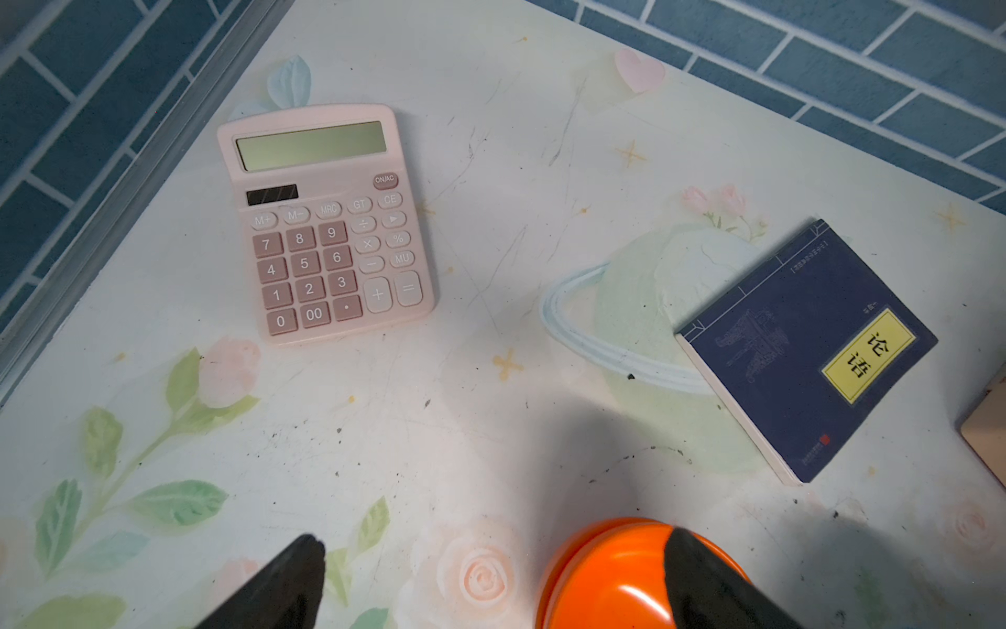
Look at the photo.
Can you estimate how wide the calculator seen at (x=337, y=265) actually is?
11.6 cm
The orange bowl seen at (x=602, y=588) vs the dark blue book seen at (x=808, y=339), which is nearer the lens?
the orange bowl
